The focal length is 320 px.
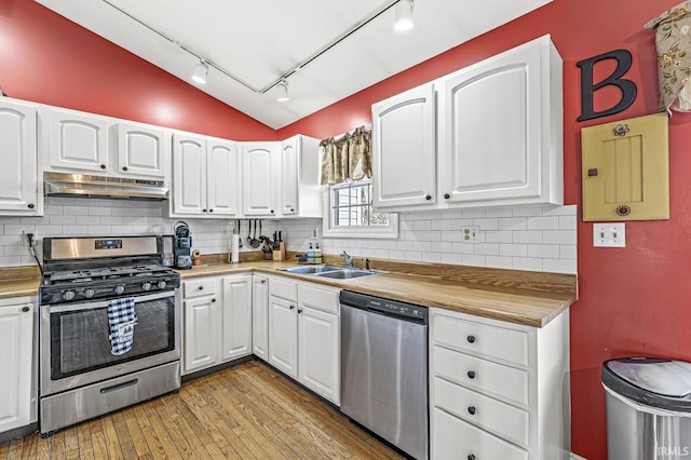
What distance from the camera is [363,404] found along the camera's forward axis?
2.04 m

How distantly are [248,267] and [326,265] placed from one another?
2.53 ft

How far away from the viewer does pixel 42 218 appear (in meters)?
2.58

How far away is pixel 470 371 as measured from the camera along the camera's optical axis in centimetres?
153

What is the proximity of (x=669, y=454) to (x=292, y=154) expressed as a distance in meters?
3.23

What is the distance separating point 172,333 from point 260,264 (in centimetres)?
110

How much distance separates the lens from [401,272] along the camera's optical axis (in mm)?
2660

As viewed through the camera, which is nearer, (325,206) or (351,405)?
(351,405)

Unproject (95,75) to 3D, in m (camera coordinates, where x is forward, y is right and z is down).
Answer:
(2.87, -2.25, -1.40)

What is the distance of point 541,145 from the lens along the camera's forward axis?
1.60 meters

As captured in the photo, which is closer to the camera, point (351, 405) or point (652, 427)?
point (652, 427)

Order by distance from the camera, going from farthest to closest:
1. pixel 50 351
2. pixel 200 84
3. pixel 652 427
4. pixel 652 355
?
pixel 200 84
pixel 50 351
pixel 652 355
pixel 652 427

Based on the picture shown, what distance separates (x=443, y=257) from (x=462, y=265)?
0.16 meters

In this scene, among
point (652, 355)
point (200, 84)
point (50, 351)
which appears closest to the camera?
point (652, 355)

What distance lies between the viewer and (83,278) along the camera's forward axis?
2.30 m

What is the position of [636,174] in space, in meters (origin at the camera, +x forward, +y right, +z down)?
(1.56, 1.42, -0.27)

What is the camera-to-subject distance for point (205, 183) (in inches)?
125

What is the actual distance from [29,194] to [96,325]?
108 centimetres

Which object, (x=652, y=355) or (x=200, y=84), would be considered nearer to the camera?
(x=652, y=355)

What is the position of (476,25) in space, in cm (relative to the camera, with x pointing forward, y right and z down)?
(212, 87, -136)

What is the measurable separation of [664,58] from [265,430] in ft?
9.70

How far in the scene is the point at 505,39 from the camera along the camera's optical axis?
206 cm

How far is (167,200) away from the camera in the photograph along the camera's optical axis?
9.93ft
